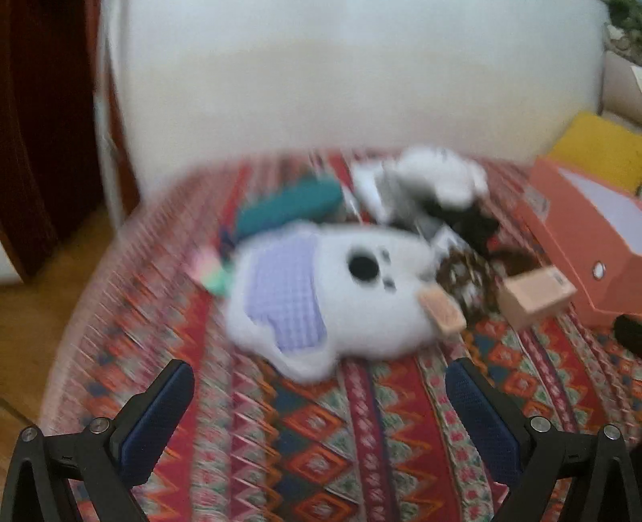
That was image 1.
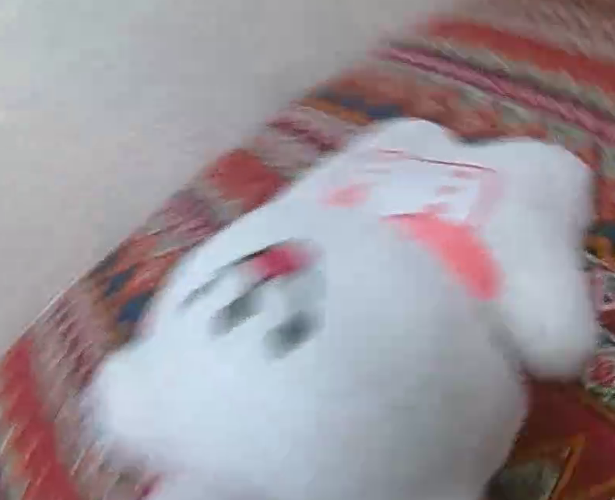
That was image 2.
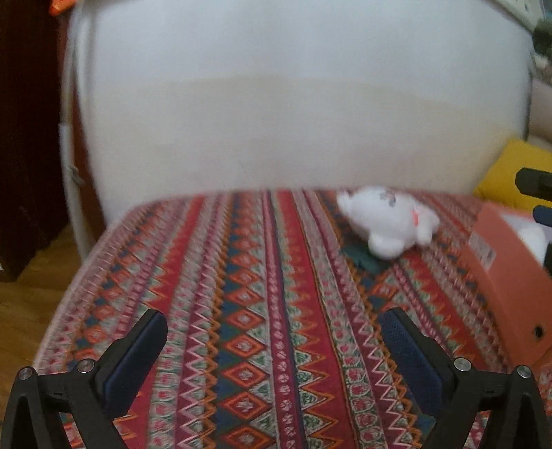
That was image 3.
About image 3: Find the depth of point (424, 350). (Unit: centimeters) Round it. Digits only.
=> 6
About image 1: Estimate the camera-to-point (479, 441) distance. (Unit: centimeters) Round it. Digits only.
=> 6
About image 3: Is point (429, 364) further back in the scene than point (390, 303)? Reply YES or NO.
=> NO
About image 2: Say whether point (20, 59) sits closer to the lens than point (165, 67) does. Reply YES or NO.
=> YES
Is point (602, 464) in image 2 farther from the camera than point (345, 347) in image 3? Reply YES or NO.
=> NO
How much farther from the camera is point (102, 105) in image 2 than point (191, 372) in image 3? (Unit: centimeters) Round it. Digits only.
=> 17
